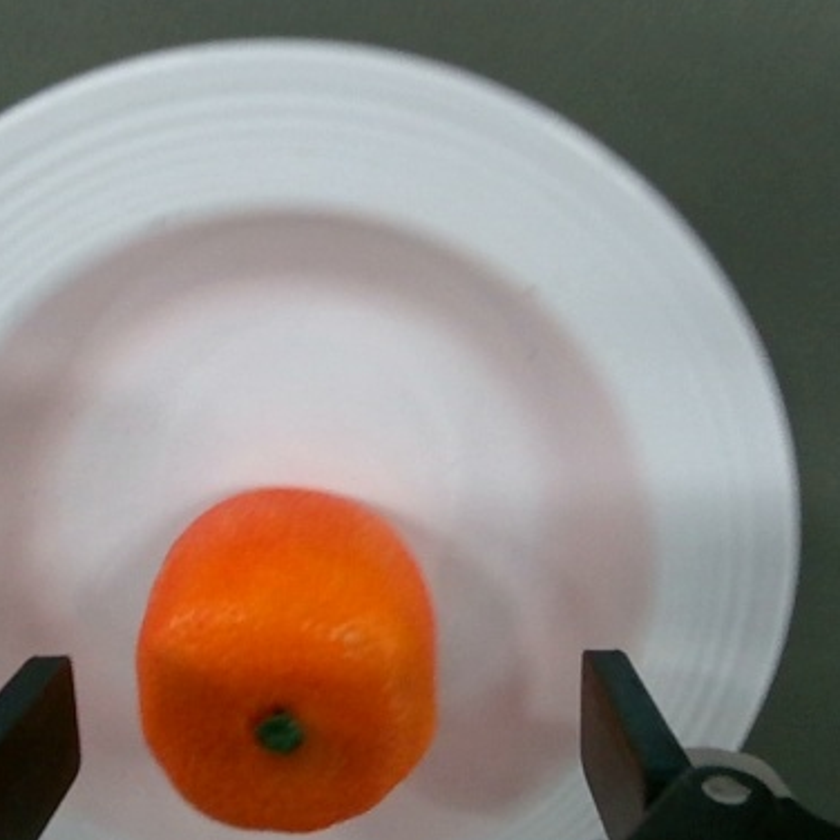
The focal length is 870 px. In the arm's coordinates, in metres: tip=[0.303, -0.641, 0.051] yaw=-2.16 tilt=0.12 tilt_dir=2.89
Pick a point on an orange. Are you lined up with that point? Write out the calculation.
Orange: pixel (289, 657)
Spot straight below the gripper: (332, 709)
Error right in the picture ~ -0.007 m
Error up in the picture ~ 0.014 m
Picture right, in the arm's axes = (cos(yaw), sin(yaw)) = (cos(-2.16), sin(-2.16)) = (-0.556, -0.831)
Picture up, in the arm's axes = (-sin(yaw), cos(yaw)) = (0.831, -0.556)
Move = error right * picture right + error up * picture up = -0.007 * (-0.556, -0.831) + 0.014 * (0.831, -0.556) = (0.016, -0.002) m
New position = tip + move = (0.303, -0.641) + (0.016, -0.002) = (0.319, -0.643) m
Distance to move = sqrt(0.016**2 + (-0.002)**2) = 0.016 m
Lined up (within 0.02 m)? 0.016 < 0.02, so yes
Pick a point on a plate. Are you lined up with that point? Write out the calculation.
Plate: pixel (280, 150)
Spot straight below the gripper: (332, 709)
Error right in the picture ~ -0.007 m
Error up in the picture ~ 0.105 m
Picture right, in the arm's axes = (cos(yaw), sin(yaw)) = (cos(-2.16), sin(-2.16)) = (-0.556, -0.831)
Picture up, in the arm's axes = (-sin(yaw), cos(yaw)) = (0.831, -0.556)
Move = error right * picture right + error up * picture up = -0.007 * (-0.556, -0.831) + 0.105 * (0.831, -0.556) = (0.091, -0.053) m
New position = tip + move = (0.303, -0.641) + (0.091, -0.053) = (0.394, -0.694) m
Distance to move = sqrt(0.091**2 + (-0.053)**2) = 0.105 m
Lined up (within 0.02 m)? 0.105 >= 0.02, so no
